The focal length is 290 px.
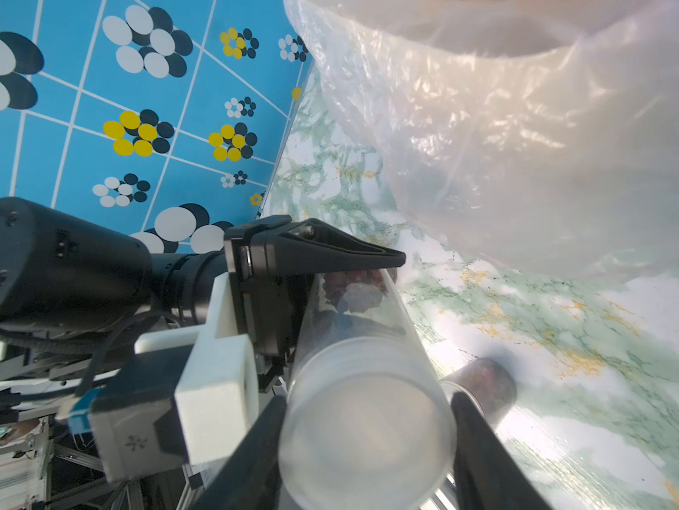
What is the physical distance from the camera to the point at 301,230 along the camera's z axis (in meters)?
0.177

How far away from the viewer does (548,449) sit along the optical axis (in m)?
0.260

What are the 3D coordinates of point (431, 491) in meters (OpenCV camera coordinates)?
(0.027, 0.063, 0.080)

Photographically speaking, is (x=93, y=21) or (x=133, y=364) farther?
(x=93, y=21)

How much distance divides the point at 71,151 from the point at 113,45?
0.565ft

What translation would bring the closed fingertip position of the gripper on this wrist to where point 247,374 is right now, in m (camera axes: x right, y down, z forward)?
(-0.039, -0.009, 0.009)

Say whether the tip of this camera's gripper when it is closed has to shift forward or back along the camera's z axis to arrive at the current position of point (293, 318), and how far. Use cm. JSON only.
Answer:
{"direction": "forward", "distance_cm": 8.5}

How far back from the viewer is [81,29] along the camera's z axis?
17.27 inches

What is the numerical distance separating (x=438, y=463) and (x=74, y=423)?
0.395 feet

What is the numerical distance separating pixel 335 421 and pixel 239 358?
4.4 centimetres

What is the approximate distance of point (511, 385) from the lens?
27.8 cm

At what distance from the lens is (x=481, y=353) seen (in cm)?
30.6

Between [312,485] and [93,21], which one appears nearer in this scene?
[312,485]

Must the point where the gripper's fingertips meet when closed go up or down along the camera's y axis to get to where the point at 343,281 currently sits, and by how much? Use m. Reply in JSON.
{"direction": "up", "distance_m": 0.036}

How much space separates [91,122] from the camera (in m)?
0.489

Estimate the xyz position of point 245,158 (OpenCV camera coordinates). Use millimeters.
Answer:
(-210, -205, 656)

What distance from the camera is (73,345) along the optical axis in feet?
0.598

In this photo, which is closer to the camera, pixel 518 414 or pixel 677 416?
pixel 677 416

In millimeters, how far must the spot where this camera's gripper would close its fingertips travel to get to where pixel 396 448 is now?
19

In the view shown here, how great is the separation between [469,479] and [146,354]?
0.371 ft

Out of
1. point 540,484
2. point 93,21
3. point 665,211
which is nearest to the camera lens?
point 665,211

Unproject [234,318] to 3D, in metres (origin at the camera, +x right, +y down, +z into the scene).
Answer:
(-0.057, 0.033, 0.162)

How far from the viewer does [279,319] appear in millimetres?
171

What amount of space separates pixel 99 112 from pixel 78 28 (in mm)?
105

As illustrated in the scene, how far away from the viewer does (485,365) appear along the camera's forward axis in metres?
0.290

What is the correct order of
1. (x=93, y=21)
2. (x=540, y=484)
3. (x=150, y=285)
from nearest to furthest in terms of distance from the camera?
1. (x=150, y=285)
2. (x=540, y=484)
3. (x=93, y=21)

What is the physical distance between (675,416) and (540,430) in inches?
3.87
